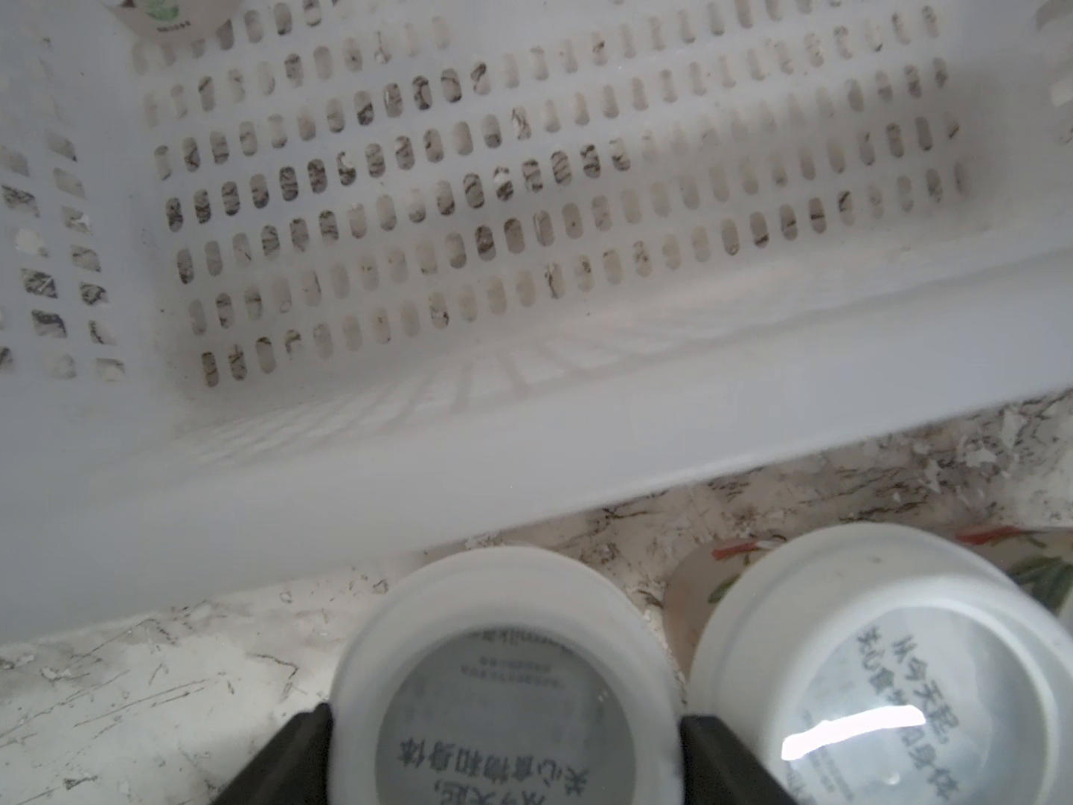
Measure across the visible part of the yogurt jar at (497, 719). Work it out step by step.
True size ~ 6.0 cm
Opposite edges: (334, 719), (679, 719)
Size in the image = 679 - 334 = 345 px
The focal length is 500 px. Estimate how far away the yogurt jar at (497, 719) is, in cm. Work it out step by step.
Distance from the camera = focal length * true size / size in the image = 500 * 6.0 / 345 = 8.7 cm
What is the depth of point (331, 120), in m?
0.16
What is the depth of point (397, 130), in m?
0.16
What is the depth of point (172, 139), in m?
0.16
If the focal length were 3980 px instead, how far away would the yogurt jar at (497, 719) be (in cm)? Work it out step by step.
Distance from the camera = focal length * true size / size in the image = 3980 * 6.0 / 345 = 69.2 cm
